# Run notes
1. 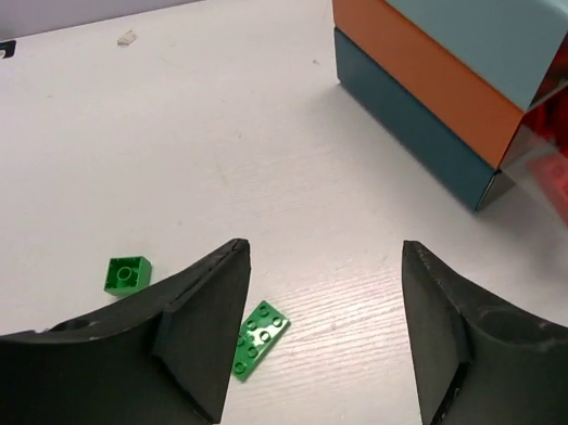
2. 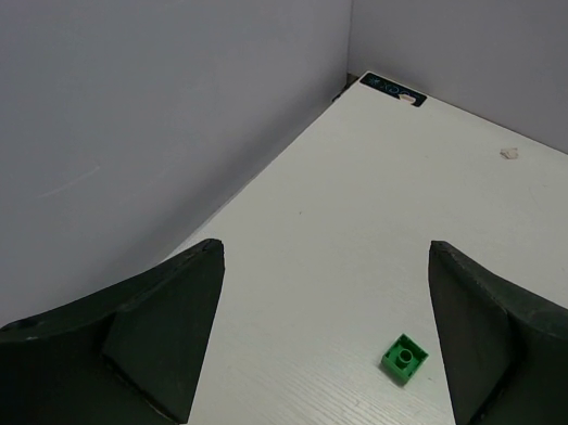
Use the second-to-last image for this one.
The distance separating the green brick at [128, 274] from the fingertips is 12.8 in.
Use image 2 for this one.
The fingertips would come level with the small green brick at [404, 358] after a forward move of 2.5 in.
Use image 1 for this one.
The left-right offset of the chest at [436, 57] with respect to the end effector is 3.1 in right.
